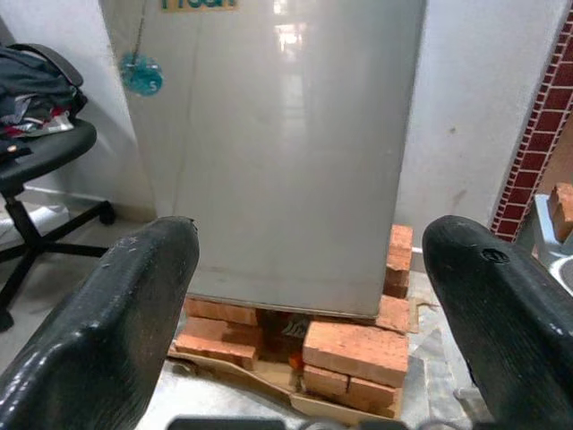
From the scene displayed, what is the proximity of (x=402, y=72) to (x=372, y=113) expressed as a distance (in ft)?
0.227

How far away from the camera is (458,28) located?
2.678 feet

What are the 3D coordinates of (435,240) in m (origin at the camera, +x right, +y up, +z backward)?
(0.036, -0.007, -0.091)

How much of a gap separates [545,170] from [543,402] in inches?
40.71

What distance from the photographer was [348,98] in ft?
1.746

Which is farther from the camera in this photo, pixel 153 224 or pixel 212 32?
pixel 212 32

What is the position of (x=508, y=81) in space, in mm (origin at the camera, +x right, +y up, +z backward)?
(499, 304, -842)

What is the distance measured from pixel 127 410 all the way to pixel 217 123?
0.563 metres

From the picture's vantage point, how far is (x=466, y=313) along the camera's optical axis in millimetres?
83

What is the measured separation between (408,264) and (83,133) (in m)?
0.974

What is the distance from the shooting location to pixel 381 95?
52.3 cm

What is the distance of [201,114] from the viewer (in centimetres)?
58.7

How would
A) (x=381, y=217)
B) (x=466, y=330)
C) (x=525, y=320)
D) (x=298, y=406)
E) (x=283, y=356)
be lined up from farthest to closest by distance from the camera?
1. (x=283, y=356)
2. (x=298, y=406)
3. (x=381, y=217)
4. (x=466, y=330)
5. (x=525, y=320)

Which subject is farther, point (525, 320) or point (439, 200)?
point (439, 200)

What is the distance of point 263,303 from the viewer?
2.649 feet

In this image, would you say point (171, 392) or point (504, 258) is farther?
point (171, 392)

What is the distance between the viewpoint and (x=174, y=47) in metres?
0.535

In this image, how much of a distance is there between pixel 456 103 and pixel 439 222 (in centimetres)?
92.5

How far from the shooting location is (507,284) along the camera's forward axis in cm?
6.9

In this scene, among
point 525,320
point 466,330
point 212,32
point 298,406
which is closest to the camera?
point 525,320

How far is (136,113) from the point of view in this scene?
0.609 m

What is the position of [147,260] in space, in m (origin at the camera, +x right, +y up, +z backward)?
(-0.029, -0.009, -0.071)

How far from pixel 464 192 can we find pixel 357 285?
1.578 ft
